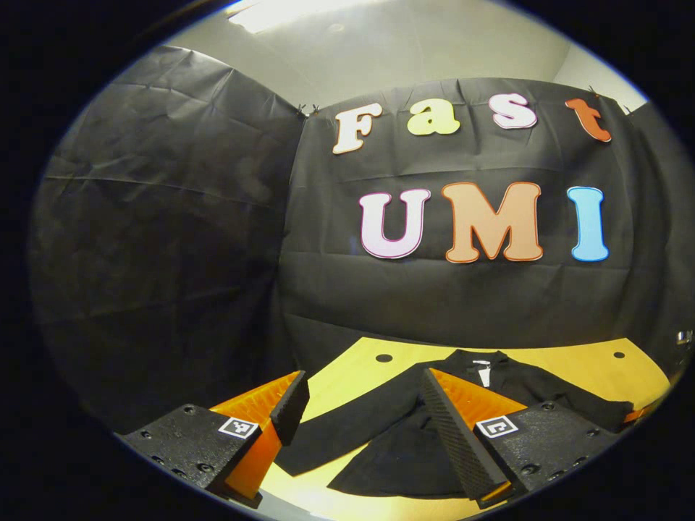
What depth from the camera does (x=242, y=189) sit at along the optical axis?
839 millimetres

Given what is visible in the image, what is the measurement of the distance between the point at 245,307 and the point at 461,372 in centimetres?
79.9

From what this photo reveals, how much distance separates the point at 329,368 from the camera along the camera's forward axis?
565 millimetres

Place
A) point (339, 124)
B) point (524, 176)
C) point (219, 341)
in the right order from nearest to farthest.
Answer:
point (524, 176)
point (219, 341)
point (339, 124)

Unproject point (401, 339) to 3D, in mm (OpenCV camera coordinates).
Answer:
(202, 342, 813)

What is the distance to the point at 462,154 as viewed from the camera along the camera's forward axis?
0.683 meters

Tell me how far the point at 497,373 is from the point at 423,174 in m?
0.790

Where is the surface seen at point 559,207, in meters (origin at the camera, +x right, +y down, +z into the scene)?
(0.699, -0.209, 0.495)

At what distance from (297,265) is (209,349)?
58.1 centimetres

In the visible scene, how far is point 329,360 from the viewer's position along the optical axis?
0.984 m

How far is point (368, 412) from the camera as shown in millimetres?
367

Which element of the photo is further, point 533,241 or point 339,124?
point 339,124

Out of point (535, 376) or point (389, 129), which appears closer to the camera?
point (535, 376)

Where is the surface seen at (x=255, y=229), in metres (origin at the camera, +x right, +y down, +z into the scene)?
(-0.393, -0.149, 0.920)

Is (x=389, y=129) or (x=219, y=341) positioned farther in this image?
(x=389, y=129)

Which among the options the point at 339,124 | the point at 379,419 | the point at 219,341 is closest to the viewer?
the point at 379,419

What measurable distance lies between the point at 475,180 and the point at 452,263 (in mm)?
346

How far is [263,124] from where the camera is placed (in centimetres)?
88.9

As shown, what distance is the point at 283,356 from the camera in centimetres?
103.3

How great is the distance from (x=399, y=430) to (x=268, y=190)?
109.1 cm

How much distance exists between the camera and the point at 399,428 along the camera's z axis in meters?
0.304

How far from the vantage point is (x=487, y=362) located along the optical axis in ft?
1.563

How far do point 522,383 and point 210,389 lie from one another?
3.106ft
